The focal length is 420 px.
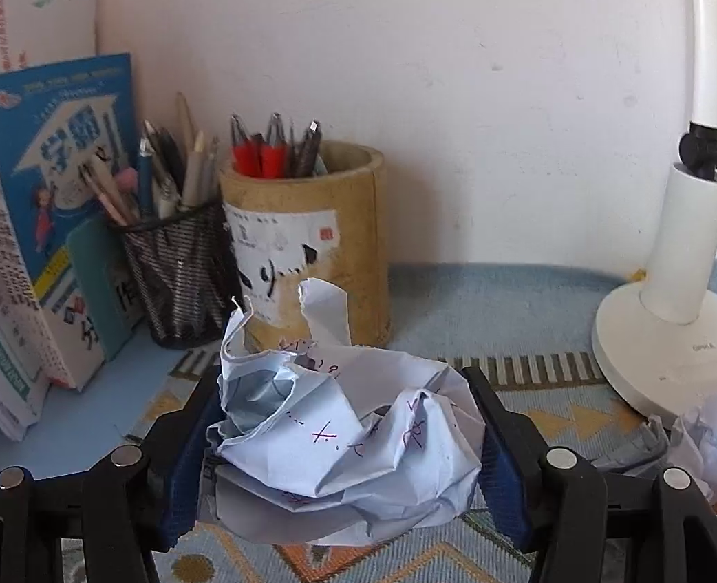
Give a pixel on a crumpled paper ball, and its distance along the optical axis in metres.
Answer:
(344, 445), 0.081 metres

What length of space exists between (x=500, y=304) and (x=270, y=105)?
22.6 cm

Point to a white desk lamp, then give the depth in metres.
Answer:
(688, 327), 0.235 metres

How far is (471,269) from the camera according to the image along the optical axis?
0.339m

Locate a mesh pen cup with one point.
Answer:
(179,272)

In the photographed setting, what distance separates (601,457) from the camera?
0.598 ft

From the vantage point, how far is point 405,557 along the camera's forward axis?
15.3 centimetres

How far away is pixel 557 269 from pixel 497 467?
0.928 feet

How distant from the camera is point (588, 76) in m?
0.240

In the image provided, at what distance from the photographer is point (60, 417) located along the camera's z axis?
231 mm

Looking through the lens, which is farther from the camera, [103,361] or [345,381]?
[103,361]

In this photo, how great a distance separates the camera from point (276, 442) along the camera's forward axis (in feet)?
0.273

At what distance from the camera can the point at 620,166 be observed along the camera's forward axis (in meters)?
0.270

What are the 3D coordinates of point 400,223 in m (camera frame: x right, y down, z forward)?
(0.032, -0.052, 0.323)

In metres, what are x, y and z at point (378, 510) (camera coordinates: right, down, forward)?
(0.005, 0.047, 0.084)

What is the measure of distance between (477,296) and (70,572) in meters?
0.321

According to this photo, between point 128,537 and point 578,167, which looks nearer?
point 128,537

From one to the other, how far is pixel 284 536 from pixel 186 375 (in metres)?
0.208

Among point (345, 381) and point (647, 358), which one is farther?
point (647, 358)

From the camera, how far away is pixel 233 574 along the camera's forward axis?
147 mm

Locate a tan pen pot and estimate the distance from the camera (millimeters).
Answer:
(323, 244), 225 millimeters
